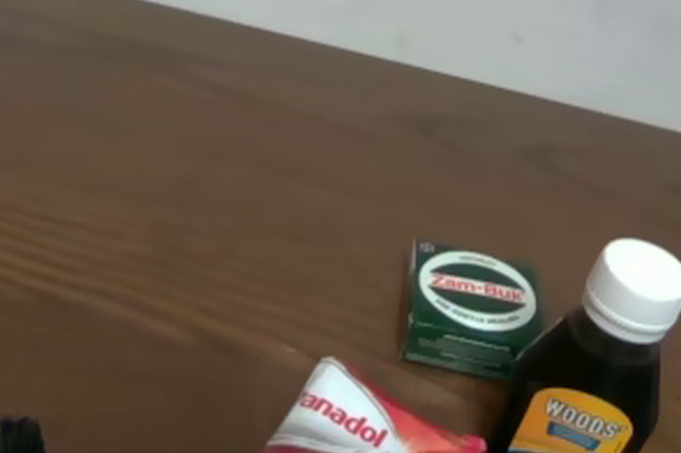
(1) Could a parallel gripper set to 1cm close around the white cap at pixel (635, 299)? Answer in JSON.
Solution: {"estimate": false}
